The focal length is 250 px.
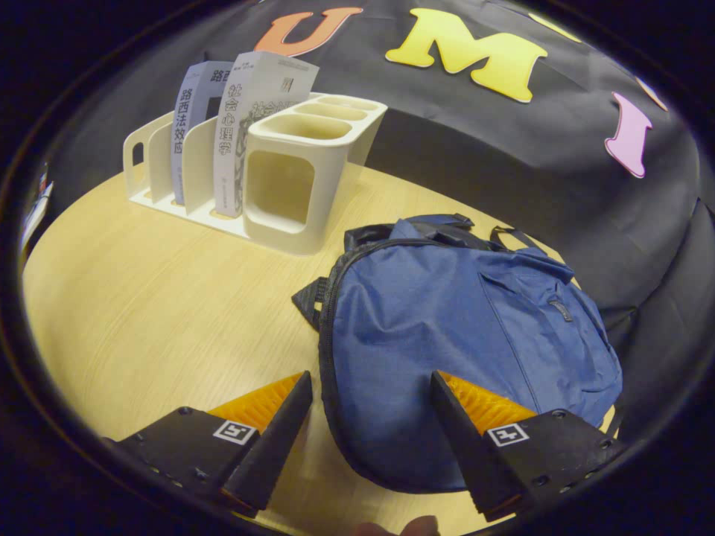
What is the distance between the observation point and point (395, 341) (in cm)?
18.3

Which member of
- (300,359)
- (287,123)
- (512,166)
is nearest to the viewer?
(300,359)

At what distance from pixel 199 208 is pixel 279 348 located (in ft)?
0.97

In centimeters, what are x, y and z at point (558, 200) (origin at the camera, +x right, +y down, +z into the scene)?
(52.2, -22.2, 46.7)

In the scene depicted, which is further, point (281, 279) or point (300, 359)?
point (281, 279)

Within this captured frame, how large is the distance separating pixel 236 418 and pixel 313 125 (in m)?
0.34

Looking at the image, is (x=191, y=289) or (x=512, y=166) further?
(x=512, y=166)

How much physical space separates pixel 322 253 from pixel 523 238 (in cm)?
51.5

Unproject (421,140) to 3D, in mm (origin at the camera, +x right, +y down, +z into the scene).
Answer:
(154, -367, 525)

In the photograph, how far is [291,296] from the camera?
0.26m

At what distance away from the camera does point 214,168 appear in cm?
28.5

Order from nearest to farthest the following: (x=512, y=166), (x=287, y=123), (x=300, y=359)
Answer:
(x=300, y=359) → (x=287, y=123) → (x=512, y=166)

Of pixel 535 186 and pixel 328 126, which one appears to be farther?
pixel 535 186

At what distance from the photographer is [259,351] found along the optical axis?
0.20 meters

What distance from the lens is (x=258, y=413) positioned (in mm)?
85

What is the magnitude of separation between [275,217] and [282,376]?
21.3cm

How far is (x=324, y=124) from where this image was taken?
0.27 meters

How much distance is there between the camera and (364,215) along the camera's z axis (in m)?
0.42

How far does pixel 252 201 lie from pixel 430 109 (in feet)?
1.60

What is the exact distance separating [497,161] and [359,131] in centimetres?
43.9

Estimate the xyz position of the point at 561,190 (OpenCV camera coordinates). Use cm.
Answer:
(51.8, -24.7, 44.5)

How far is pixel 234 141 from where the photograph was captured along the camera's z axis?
25.0cm

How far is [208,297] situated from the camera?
23.1 cm
